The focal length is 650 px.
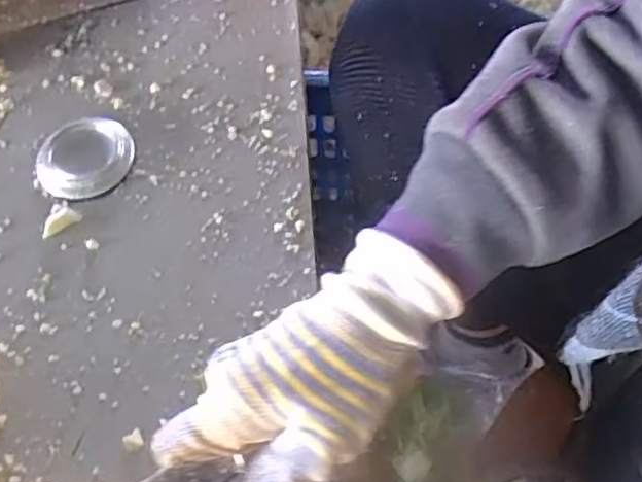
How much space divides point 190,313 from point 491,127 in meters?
0.202

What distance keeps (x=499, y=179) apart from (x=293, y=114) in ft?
0.688

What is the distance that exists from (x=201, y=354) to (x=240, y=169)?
0.127 metres

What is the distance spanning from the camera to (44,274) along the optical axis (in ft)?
1.294

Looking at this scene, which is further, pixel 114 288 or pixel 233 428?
pixel 114 288

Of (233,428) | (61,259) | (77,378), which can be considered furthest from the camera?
(61,259)

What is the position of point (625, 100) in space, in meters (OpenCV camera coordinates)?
(0.125, -0.058, 0.273)

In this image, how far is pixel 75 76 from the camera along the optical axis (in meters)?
0.471

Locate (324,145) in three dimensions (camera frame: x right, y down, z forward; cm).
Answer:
(0.3, -8.6, 59.0)

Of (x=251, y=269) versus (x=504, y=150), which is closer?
(x=504, y=150)

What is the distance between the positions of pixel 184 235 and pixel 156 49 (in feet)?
0.529

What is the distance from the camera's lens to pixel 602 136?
0.269m

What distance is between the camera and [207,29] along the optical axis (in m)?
0.487

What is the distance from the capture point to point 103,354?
14.50 inches

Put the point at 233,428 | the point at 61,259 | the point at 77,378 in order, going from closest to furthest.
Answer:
1. the point at 233,428
2. the point at 77,378
3. the point at 61,259

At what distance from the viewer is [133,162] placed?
0.432 m

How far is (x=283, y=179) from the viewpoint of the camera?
1.381ft

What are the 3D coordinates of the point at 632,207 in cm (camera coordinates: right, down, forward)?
(14.1, -1.5, 30.0)

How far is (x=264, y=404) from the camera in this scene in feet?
0.829

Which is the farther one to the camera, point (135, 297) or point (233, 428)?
point (135, 297)

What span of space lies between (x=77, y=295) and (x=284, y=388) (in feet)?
0.619

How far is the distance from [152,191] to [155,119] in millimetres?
59

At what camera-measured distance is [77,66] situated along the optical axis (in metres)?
0.478
